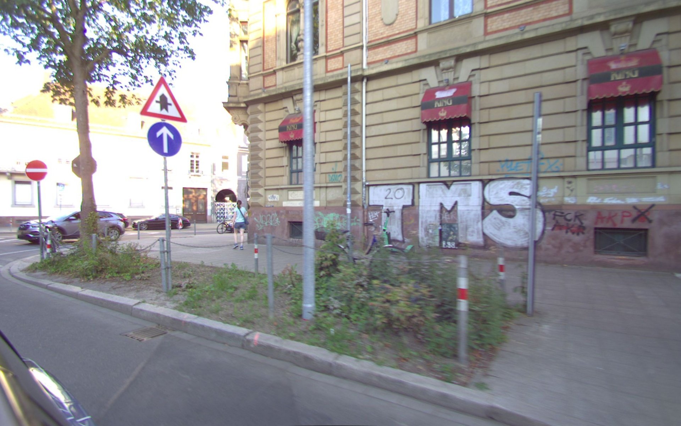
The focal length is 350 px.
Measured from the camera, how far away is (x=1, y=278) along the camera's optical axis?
319 inches

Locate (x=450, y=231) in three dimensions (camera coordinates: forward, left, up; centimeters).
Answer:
(893, -291, -47)

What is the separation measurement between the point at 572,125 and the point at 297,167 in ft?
25.3

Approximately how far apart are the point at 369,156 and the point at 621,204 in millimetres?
5919

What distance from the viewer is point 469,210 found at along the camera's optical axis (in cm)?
878

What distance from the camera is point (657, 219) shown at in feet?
22.6

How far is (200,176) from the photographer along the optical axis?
3703 centimetres

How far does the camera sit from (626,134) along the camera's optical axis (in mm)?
7318

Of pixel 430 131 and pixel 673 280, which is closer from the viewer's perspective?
pixel 673 280

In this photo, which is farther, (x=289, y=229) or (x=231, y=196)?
(x=231, y=196)

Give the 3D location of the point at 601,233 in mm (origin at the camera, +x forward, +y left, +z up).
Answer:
(7557, -5678, -442)

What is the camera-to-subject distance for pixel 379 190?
10200 mm

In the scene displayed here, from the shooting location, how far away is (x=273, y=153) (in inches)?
485

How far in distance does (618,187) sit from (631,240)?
3.65 ft

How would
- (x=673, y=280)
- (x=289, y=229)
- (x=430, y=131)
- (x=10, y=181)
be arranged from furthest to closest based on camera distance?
(x=10, y=181)
(x=289, y=229)
(x=430, y=131)
(x=673, y=280)

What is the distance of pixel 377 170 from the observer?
1022cm

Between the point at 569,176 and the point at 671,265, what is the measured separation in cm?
239

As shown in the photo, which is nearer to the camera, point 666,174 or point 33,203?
point 666,174

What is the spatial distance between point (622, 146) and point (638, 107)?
78 centimetres

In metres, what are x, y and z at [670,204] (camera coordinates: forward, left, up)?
(6.84, -6.47, 0.14)

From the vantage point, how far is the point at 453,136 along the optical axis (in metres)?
9.15

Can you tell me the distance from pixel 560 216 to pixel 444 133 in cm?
332

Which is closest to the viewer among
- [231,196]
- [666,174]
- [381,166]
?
[666,174]
